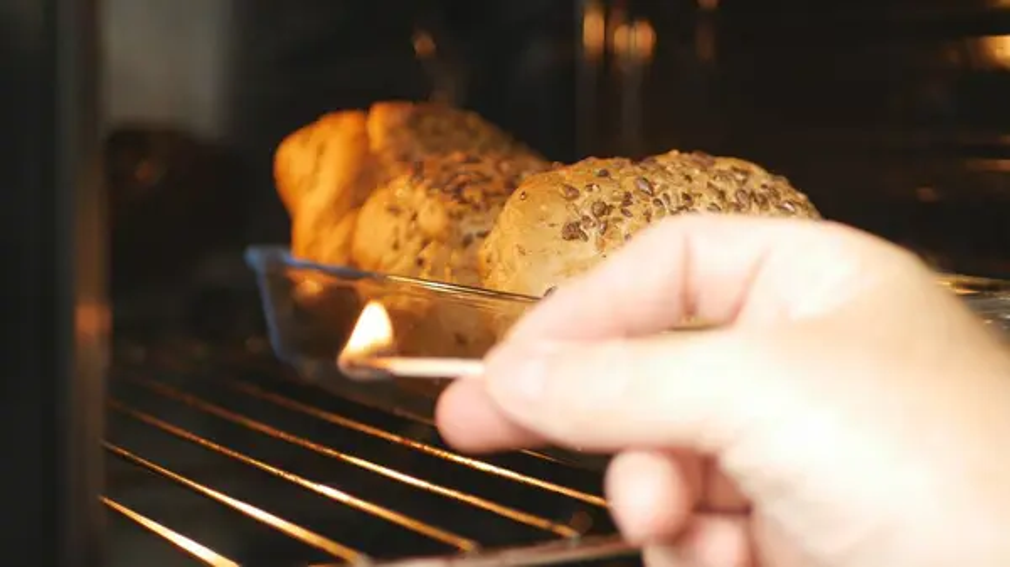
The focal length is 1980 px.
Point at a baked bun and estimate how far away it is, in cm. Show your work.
Position in the image: (616, 212)
Edges: (482, 249), (785, 179)
Span in the image = √((785 - 482)² + (249 - 179)²) = 311 px
Real span ≈ 9.3 cm
Depth = focal length · real span / span in the image = 1980 · 9.3 / 311 = 59.2 cm
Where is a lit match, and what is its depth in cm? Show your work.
Position in the image: (382, 357)
Edges: (347, 340), (480, 376)
Span in the image = √((480 - 347)² + (376 - 340)²) = 138 px
Real span ≈ 3.6 cm
Depth = focal length · real span / span in the image = 1980 · 3.6 / 138 = 51.7 cm
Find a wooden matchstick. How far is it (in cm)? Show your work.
Position in the image: (409, 367)
Edges: (339, 365), (483, 367)
Span in the image = √((483 - 339)² + (367 - 365)²) = 144 px
Real span ≈ 3.4 cm
Depth = focal length · real span / span in the image = 1980 · 3.4 / 144 = 46.8 cm
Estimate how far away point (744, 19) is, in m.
0.760
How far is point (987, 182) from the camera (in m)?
0.685
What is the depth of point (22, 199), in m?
0.426
